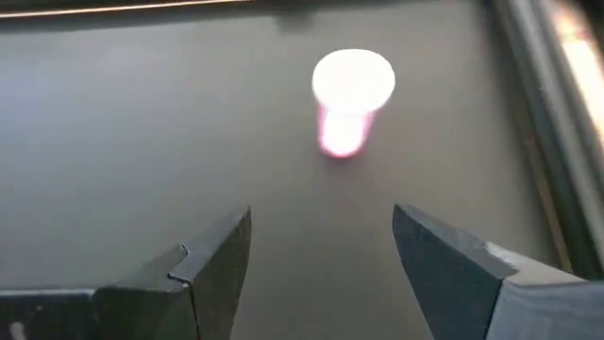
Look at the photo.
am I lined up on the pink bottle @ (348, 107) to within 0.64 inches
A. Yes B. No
B.
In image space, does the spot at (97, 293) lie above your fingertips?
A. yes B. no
B.
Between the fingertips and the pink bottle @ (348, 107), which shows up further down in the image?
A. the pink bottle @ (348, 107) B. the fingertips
B.
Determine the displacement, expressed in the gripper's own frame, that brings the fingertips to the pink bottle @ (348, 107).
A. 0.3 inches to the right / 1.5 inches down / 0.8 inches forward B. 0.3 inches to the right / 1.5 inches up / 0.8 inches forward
B.
